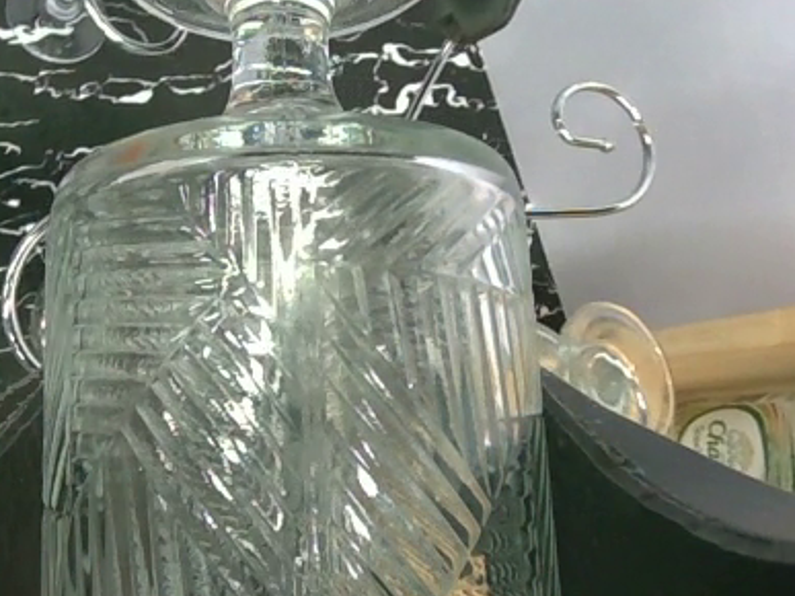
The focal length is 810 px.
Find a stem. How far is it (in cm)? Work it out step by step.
Location: (282, 15)
Opposite edges: (233, 43), (327, 43)
Apparent span = 327 - 233 = 94 px
Physical span ~ 1.4 cm
Distance = focal length * physical span / apparent span = 810 * 1.4 / 94 = 12.1 cm
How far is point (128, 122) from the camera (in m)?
0.588
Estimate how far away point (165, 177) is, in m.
0.093
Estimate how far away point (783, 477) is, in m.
0.378
